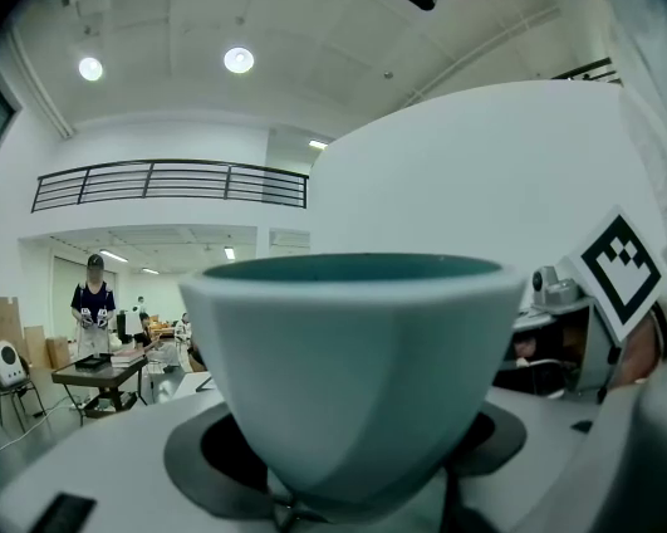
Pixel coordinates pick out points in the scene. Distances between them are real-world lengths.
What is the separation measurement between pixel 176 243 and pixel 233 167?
2217 mm

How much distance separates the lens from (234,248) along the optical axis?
481.1 cm

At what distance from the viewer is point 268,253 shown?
325.5 centimetres

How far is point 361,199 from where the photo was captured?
2164mm

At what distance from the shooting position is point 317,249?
126.84 inches

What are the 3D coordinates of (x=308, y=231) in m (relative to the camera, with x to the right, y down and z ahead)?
(-0.486, -0.669, 3.654)

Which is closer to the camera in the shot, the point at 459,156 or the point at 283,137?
the point at 459,156

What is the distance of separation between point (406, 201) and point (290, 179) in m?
3.087

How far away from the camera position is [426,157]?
1363mm

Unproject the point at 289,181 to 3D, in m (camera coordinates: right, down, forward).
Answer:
(-0.912, -1.751, 3.765)

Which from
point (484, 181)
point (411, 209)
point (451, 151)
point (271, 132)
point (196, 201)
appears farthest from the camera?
point (271, 132)

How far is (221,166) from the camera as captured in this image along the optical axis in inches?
128.23

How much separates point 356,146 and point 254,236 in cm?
293.5

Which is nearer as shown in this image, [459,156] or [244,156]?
[459,156]

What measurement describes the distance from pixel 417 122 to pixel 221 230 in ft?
12.683

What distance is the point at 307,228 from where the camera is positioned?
362.8 cm

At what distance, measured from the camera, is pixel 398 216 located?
163.4cm
